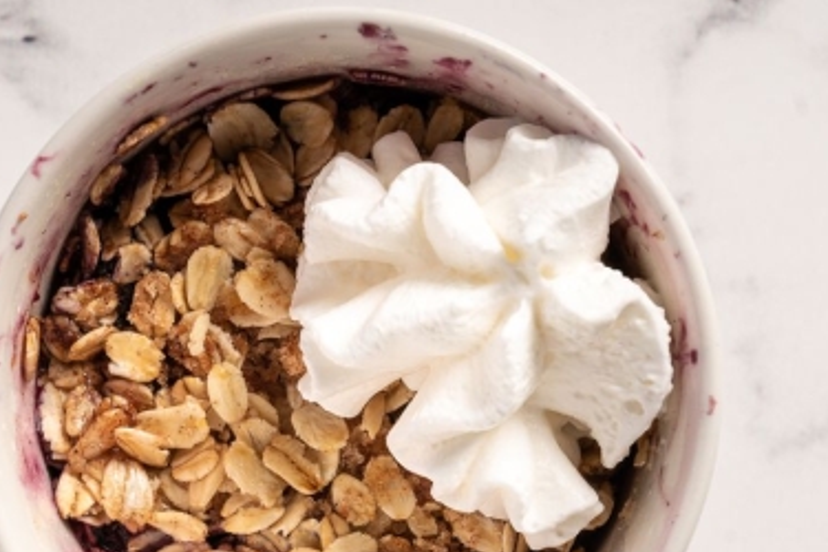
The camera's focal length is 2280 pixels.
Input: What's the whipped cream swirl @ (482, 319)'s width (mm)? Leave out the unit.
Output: 40
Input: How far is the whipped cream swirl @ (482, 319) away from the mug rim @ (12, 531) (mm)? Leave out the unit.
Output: 63
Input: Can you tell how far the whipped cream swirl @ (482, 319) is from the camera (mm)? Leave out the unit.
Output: 277
